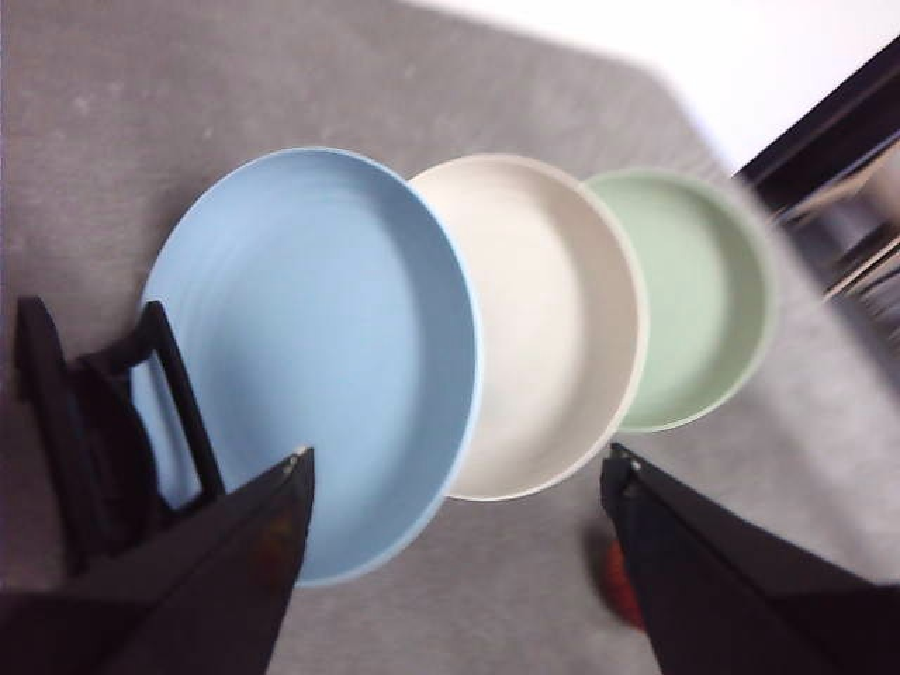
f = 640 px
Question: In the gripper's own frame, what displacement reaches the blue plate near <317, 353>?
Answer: Left by 7.1 centimeters, down by 4.7 centimeters, forward by 18.0 centimeters

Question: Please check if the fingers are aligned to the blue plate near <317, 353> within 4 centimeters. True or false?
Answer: False

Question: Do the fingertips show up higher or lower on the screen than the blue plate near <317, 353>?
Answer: Lower

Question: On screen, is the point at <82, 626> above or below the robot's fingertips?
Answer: Below

